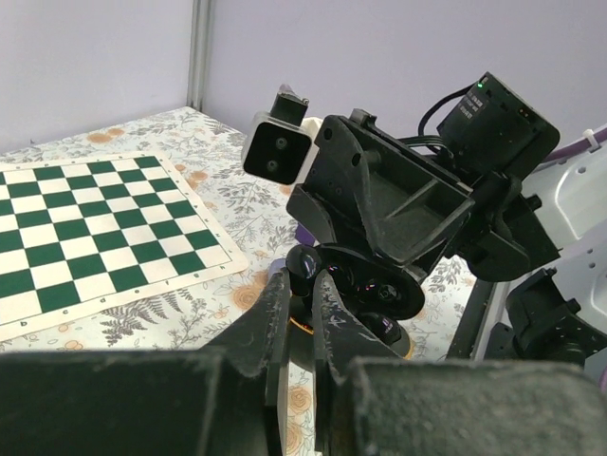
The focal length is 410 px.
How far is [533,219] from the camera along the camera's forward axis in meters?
0.310

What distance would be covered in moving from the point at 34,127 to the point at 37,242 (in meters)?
0.272

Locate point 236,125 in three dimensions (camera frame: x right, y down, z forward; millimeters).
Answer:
(-151, -230, 924)

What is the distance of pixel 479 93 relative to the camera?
0.923 feet

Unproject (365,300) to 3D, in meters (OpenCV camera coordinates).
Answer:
(0.025, 0.029, 0.163)

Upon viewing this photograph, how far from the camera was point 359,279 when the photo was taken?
0.534ft

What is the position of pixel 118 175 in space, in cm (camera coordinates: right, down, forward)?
(-29.7, -8.4, 65.3)

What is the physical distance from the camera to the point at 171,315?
17.94 inches

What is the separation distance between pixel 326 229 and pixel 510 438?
0.679ft

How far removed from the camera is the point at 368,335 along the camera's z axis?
9.0 cm

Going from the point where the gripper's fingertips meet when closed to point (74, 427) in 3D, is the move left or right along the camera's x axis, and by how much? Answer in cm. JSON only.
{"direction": "left", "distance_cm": 1.6}

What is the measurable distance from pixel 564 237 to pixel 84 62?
0.741m

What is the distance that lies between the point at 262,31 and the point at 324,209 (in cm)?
66.4

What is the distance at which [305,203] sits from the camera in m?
0.262

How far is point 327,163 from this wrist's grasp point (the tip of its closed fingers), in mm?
132

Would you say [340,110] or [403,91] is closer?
[403,91]

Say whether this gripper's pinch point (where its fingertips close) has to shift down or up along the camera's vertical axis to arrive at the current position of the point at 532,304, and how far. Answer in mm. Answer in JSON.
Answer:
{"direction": "down", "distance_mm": 57}

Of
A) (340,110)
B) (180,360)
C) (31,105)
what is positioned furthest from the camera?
(340,110)

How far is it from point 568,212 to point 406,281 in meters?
0.221

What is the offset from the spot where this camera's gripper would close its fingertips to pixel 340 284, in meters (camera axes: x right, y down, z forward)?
(0.016, 0.002, 0.012)

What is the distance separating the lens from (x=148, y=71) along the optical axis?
2.646 ft

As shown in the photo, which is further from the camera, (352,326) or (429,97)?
(429,97)

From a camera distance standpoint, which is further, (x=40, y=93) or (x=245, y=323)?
(x=40, y=93)

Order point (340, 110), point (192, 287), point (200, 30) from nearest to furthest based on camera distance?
1. point (192, 287)
2. point (340, 110)
3. point (200, 30)

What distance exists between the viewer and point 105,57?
2.345 ft

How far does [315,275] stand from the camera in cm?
14.0

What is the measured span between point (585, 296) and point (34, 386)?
0.436 meters
